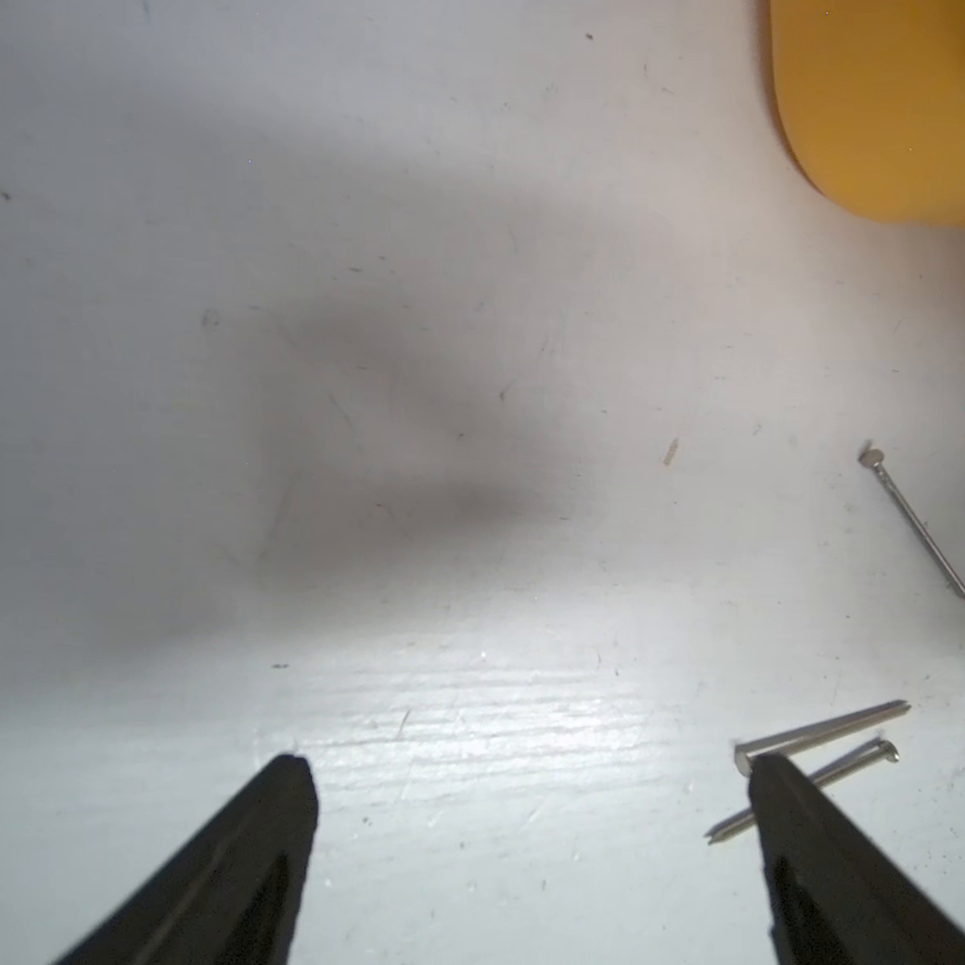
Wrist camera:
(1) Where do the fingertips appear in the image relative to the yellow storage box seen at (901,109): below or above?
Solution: Below.
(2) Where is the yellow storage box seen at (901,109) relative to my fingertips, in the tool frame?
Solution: 8.0 centimeters to the right; 10.1 centimeters up; 7.7 centimeters forward.
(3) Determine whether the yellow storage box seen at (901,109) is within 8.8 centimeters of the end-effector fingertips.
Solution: No.
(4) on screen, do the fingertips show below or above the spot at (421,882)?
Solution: Above.
